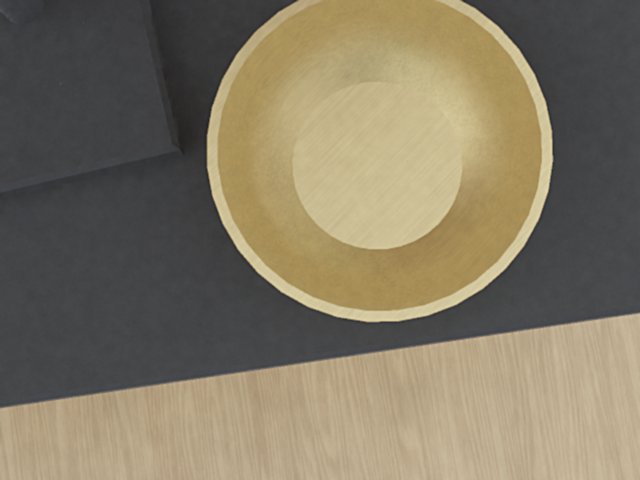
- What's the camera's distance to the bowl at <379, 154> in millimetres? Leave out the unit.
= 448
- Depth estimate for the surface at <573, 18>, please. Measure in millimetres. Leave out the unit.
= 456
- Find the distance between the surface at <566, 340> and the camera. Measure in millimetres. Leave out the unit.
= 1129
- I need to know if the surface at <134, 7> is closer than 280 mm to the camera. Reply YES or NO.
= NO.
